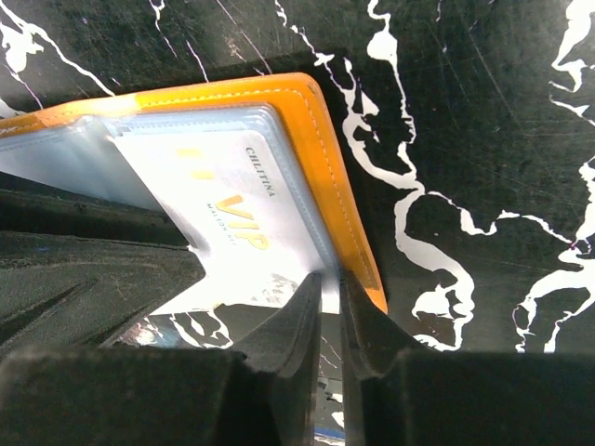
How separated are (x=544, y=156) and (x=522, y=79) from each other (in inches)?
0.85

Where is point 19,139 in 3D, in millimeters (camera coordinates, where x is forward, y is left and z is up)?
(144, 93, 28)

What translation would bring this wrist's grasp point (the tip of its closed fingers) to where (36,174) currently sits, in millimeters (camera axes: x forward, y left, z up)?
(6, 106, 38)

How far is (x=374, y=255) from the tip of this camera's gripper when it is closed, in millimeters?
19

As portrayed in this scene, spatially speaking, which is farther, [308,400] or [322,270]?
[322,270]

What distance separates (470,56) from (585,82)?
0.081ft

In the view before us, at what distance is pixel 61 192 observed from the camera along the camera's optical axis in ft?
0.46

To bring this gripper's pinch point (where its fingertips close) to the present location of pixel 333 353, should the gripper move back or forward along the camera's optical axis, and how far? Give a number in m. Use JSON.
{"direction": "forward", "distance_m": 0.054}

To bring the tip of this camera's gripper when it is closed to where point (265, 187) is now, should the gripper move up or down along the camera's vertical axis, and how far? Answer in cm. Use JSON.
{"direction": "up", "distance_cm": 3.1}

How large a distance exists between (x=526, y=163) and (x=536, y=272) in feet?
0.14

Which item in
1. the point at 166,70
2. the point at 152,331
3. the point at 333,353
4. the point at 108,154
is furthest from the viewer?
the point at 152,331

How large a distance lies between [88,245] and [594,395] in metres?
0.13

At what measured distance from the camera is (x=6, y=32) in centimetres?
12.8

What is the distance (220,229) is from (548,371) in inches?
4.80

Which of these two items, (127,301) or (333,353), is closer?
(127,301)

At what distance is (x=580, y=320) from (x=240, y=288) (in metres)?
0.13

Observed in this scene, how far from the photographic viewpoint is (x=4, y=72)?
0.14 meters

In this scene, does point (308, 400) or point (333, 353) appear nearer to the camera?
point (308, 400)

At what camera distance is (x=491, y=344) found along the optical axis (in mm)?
154

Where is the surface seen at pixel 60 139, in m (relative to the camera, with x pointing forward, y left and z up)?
(0.138, 0.076, 0.027)

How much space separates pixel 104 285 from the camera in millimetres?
133

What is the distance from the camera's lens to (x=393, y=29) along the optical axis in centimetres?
8.8

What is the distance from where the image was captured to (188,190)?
0.433ft

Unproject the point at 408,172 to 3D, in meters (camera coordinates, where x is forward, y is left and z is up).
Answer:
(0.112, -0.032, 0.014)

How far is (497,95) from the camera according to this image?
8.9 centimetres

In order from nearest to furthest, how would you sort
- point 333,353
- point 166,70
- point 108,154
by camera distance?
point 166,70 → point 108,154 → point 333,353

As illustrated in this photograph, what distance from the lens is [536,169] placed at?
0.10 m
